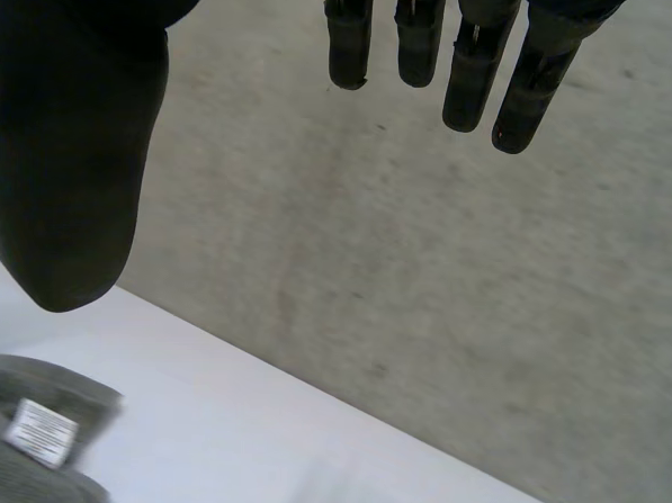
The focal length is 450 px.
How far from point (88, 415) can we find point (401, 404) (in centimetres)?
43.7

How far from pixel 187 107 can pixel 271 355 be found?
0.452 m

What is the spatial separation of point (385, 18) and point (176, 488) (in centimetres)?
67.3

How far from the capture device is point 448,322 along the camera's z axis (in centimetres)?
66.8

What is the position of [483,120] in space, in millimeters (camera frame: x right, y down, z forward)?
(213, -189, 636)

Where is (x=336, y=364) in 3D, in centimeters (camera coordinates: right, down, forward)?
(0.0, 18.1, 72.0)

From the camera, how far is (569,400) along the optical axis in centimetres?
63.0

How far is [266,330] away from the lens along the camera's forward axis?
0.750 m

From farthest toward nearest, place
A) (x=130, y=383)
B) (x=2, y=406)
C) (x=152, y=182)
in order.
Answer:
(x=152, y=182) → (x=130, y=383) → (x=2, y=406)

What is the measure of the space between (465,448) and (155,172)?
2.259 ft

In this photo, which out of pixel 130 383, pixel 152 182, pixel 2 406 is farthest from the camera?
pixel 152 182

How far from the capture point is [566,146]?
610 millimetres

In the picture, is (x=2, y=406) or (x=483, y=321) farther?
(x=483, y=321)

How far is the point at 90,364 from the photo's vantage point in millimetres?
577

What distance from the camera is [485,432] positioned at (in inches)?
26.09

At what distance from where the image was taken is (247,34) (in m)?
0.724

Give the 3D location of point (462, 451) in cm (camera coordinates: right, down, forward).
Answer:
(18.9, 30.1, 67.2)

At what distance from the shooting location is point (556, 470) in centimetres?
63.9

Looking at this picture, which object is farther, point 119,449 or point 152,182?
point 152,182

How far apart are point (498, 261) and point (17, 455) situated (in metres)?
0.584

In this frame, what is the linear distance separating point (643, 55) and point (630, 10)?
0.062 m

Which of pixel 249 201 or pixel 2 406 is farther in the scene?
pixel 249 201

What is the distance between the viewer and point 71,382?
43.9 centimetres
